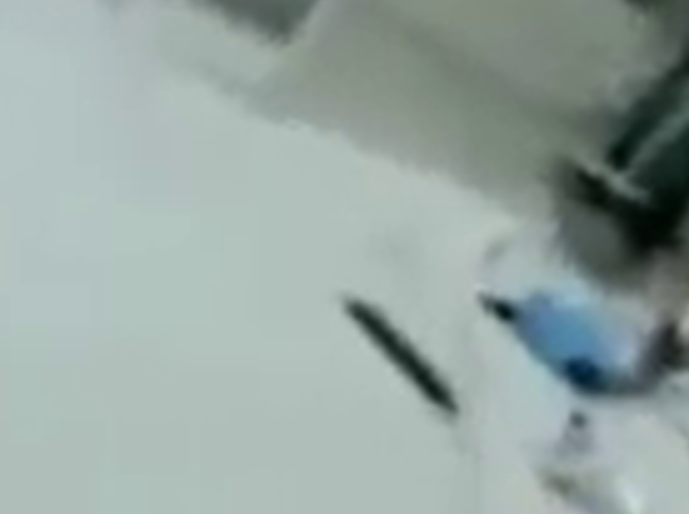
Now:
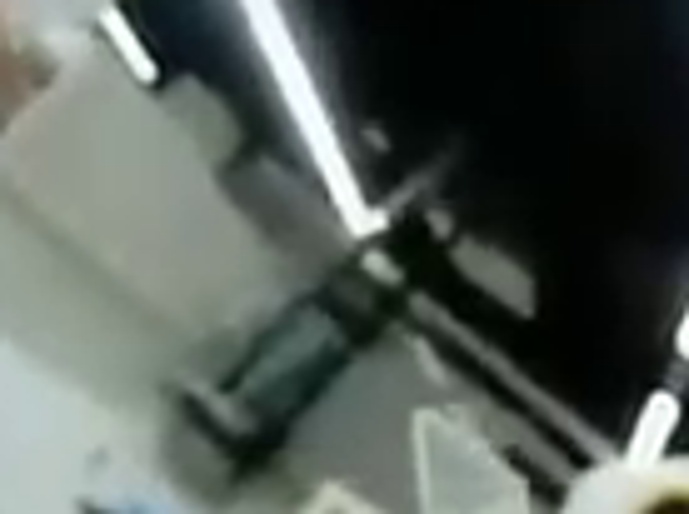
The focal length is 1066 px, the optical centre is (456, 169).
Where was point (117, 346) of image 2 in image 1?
[502, 137]
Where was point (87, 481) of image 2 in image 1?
[486, 276]
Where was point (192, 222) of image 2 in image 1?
[563, 3]
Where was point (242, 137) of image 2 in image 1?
out of view
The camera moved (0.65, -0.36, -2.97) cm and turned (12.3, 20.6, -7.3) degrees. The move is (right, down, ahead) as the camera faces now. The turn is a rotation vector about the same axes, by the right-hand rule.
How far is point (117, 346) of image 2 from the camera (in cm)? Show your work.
Match in image 1: (502, 137)
Lens distortion: too large to triangulate
Depth ≈ 155.9 cm
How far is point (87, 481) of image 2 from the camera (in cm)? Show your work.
Match in image 1: (486, 276)
Lens distortion: too large to triangulate
Depth ≈ 107.7 cm
